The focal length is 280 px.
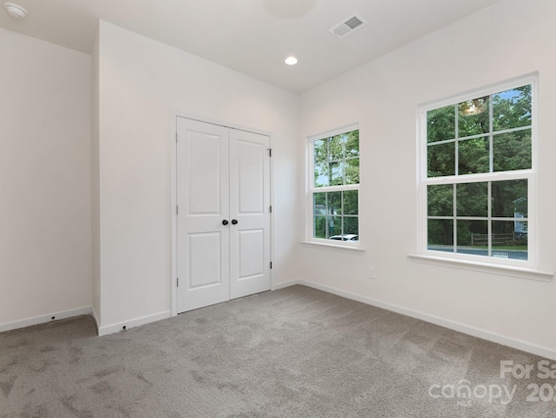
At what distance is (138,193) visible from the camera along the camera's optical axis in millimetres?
2836

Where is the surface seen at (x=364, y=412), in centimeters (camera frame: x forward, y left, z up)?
(155, -50, -116)

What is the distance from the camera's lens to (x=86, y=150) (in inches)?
127

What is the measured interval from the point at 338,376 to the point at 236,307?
5.30 feet

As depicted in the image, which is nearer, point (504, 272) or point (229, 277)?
point (504, 272)

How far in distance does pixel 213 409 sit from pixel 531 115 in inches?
125

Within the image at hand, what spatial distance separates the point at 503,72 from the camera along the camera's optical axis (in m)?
2.25

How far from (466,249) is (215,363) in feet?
8.02

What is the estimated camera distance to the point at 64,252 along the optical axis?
3.11 metres

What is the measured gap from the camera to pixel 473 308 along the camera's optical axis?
2.43 m

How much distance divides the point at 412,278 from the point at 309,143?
7.80 ft

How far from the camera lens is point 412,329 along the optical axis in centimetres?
258

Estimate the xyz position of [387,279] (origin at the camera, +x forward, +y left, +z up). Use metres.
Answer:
(3.09, -1.25, -0.80)

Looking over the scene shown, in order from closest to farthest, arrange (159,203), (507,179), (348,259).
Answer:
(507,179)
(159,203)
(348,259)

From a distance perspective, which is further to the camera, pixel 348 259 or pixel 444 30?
pixel 348 259

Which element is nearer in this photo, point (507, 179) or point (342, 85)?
point (507, 179)

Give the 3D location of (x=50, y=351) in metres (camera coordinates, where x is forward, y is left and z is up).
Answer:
(2.32, 1.85, -1.16)

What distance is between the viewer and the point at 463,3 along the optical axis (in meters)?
2.29

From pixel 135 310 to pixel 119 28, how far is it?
2.76 m

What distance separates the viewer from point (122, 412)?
162 centimetres

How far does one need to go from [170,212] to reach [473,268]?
9.92 ft

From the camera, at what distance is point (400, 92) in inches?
117

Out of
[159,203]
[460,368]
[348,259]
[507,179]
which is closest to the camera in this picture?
[460,368]
